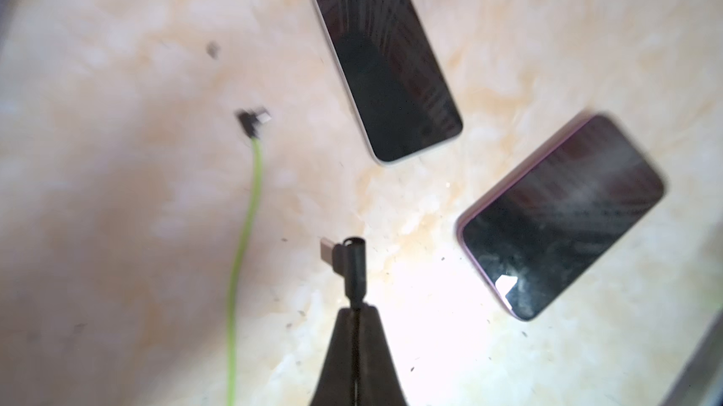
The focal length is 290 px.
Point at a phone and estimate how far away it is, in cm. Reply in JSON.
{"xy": [408, 117], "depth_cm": 20.7}
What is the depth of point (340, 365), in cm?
6.9
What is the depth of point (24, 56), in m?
0.207
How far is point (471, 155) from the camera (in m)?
0.212
